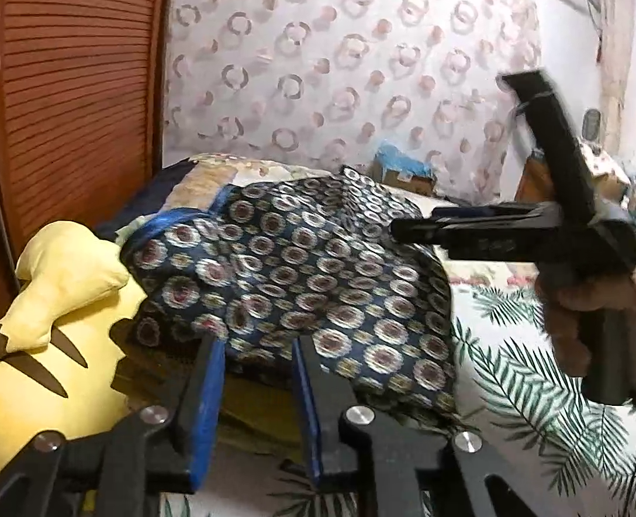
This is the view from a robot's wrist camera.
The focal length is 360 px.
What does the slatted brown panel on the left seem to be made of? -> Wood
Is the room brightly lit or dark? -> Brightly lit
Estimate the distance from the camera to the palm-leaf bedsheet near 527,391. Answer in m. Reply in plain English. -> I'd say 0.255 meters.
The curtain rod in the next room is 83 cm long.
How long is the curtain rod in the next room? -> 83 cm
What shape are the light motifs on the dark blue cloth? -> They are round, like medallions.
